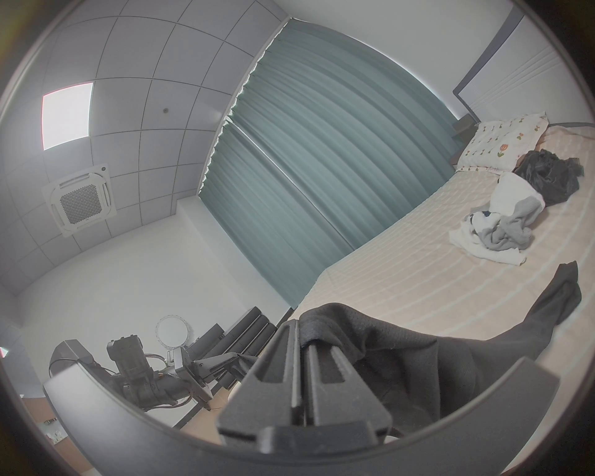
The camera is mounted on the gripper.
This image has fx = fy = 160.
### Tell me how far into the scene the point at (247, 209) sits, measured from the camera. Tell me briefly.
Close to 2.38m.

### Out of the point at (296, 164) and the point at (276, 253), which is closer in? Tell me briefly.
That's the point at (296, 164).

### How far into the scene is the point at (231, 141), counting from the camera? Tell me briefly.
2.06m or so.

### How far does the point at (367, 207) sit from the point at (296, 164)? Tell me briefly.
Around 0.92m.

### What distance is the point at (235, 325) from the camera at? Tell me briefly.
Looks like 2.07m.

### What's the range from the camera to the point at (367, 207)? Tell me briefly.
I'd estimate 1.58m.

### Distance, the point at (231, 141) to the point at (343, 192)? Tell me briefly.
Somewhere around 1.78m.

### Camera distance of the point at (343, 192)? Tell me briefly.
About 1.64m from the camera.

